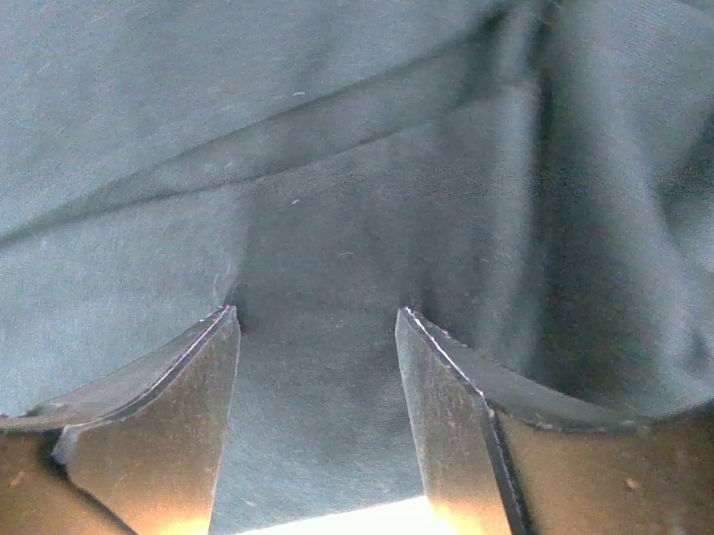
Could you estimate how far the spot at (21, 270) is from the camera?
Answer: 14.5 centimeters
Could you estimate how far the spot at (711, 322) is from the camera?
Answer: 14.3 centimeters
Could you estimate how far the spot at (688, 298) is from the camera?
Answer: 14.0 centimeters
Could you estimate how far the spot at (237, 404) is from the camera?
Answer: 15.7 centimeters
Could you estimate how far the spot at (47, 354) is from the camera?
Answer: 15.5 centimeters
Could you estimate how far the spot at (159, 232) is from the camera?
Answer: 14.2 centimeters
